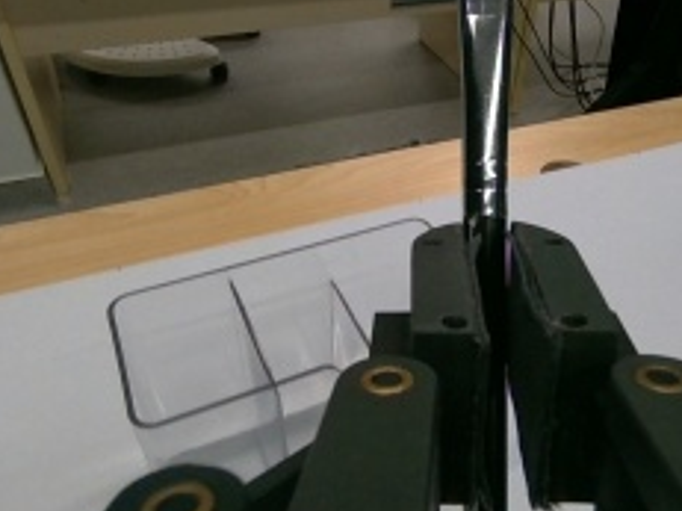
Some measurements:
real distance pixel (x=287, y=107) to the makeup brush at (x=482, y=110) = 1.78 m
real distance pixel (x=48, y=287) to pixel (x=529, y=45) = 1.60 m
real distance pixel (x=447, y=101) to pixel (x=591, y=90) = 0.47 m
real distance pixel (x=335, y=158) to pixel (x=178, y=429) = 1.45 m
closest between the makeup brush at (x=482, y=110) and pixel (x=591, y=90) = The makeup brush at (x=482, y=110)
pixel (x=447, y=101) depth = 1.85 m
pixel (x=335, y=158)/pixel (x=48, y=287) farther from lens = Pixel (x=335, y=158)
